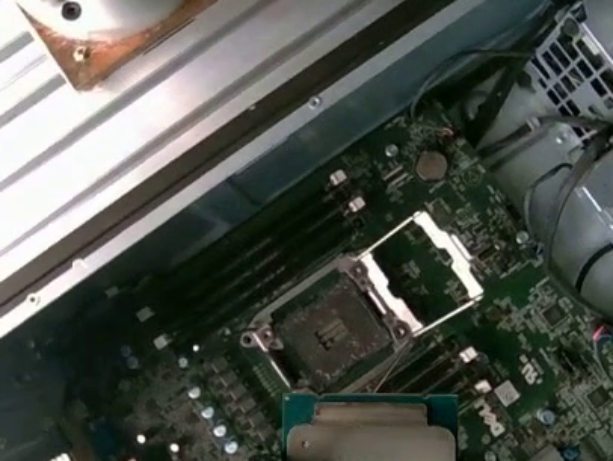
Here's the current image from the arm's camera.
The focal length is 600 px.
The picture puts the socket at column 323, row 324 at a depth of 379 mm.
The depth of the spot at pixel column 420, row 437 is 147 mm.
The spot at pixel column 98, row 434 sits 378 mm from the camera.
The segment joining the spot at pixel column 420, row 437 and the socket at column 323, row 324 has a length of 233 mm.
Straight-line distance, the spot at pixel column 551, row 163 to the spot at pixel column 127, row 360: 306 mm.
